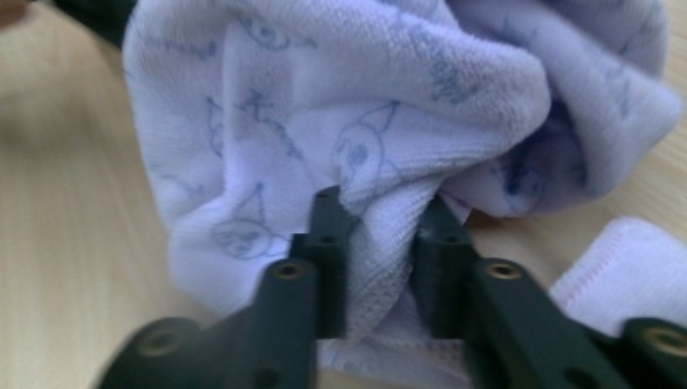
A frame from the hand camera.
I need to know: is the towel at (357, 114) nearer the camera than the point at (227, 151) is?
A) No
B) Yes
B

depth of the point at (365, 156)
A) 19 centimeters
B) 9 centimeters
B

What is the direct line distance between the point at (318, 198) and the point at (227, 151)?
A) 4 centimeters
B) 19 centimeters
C) 9 centimeters
A

Find the distance between the point at (616, 318) and the camera.
A) 4 centimeters
B) 9 centimeters
B

I want to know how far the point at (373, 91) is from the camera.
A) 9 centimeters
B) 14 centimeters
C) 37 centimeters
D) 23 centimeters
A

How far from the point at (553, 127) is the towel at (357, 114)?
A) 19 centimeters
B) 5 centimeters
C) 10 centimeters
D) 36 centimeters
B

i need the depth for the point at (318, 198)
A) 10 centimeters
B) 5 centimeters
A

For the log: distance between the point at (616, 318) and the point at (308, 93)?
A) 16 centimeters
B) 10 centimeters
B

